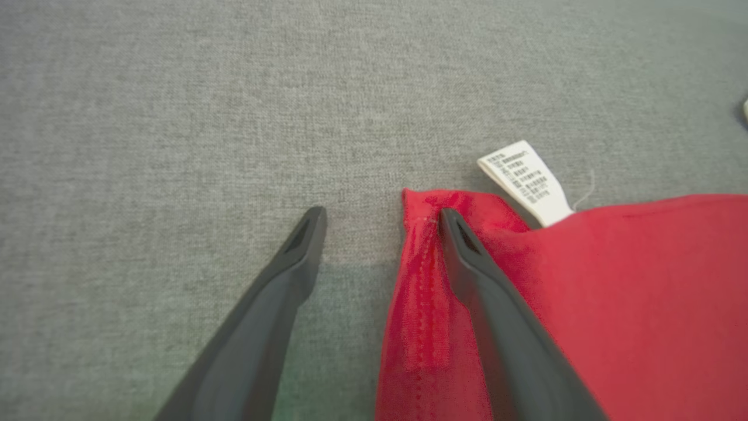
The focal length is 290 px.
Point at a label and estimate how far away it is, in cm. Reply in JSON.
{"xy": [515, 167], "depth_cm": 10.5}
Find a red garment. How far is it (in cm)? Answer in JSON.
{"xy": [627, 275], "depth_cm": 10.3}
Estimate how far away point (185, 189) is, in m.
0.091
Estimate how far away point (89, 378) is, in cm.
7.2
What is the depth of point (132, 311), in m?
0.078
